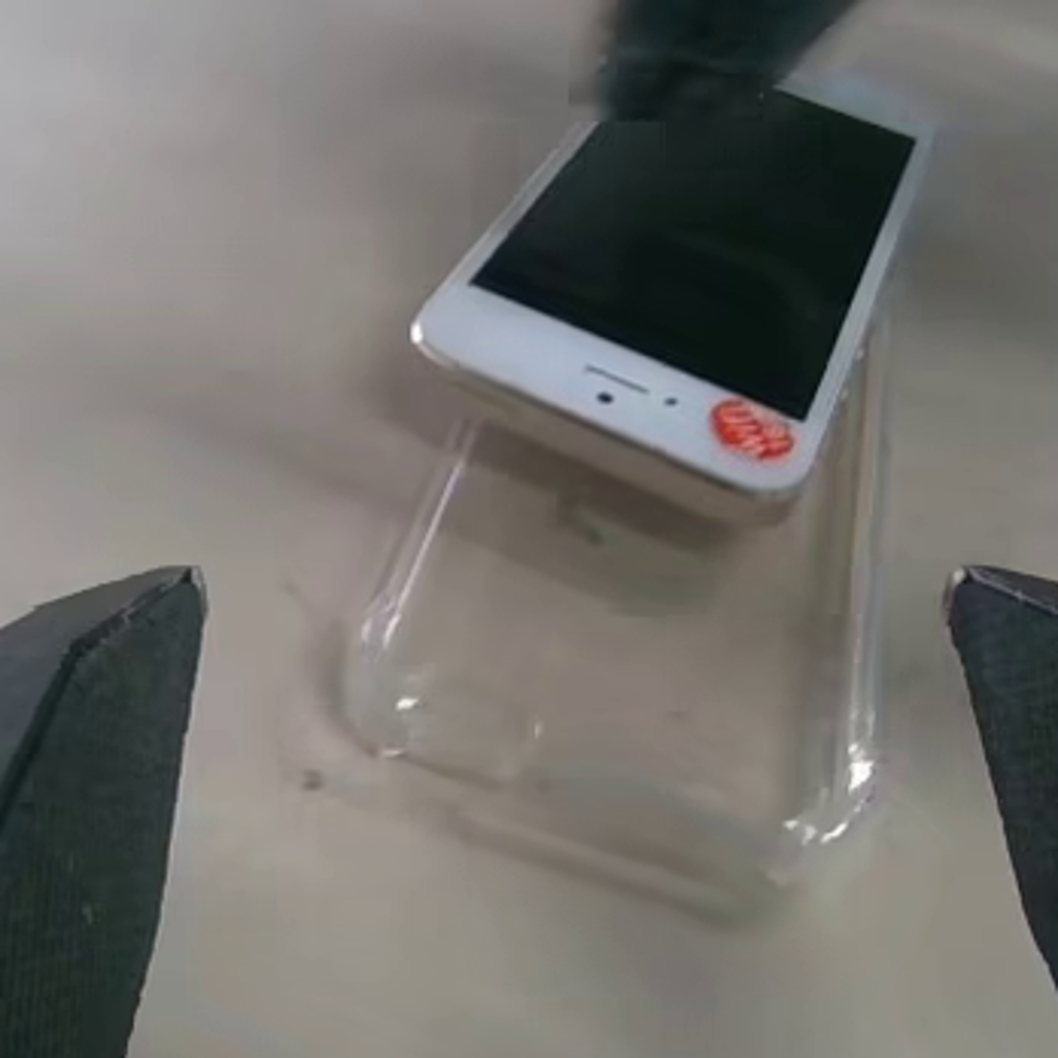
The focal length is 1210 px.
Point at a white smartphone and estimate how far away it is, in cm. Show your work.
Position in the image: (664, 308)
Endpoints: (524, 190), (863, 335)
Size in the image = √((863 − 524)² + (335 − 190)²) = 369 px
Real size ≈ 5.4 cm
Depth = focal length × real size / size in the image = 1210 × 5.4 / 369 = 17.7 cm
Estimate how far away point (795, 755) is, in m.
0.137
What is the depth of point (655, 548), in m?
0.157
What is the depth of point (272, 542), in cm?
14.7
